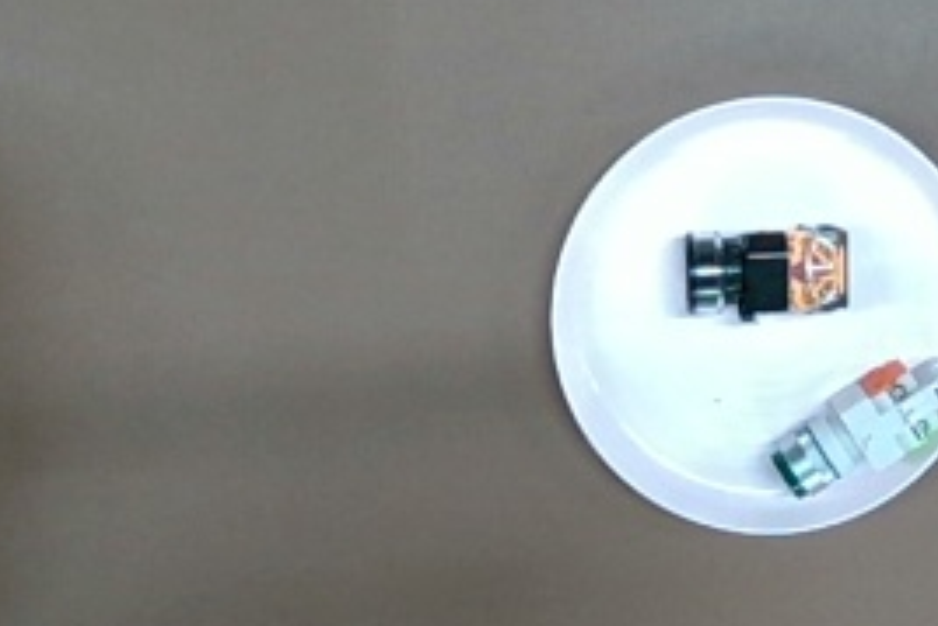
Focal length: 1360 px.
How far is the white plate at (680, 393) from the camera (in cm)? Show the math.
Actual size ≈ 18.4 cm
Opposite edges: (773, 99), (773, 533)
Apparent size = 533 − 99 = 434 px
Depth = focal length × actual size ÷ apparent size = 1360 × 18.4 ÷ 434 = 57.7 cm
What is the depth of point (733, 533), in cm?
60.5
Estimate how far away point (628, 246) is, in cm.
57.9
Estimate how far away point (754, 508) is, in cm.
59.2
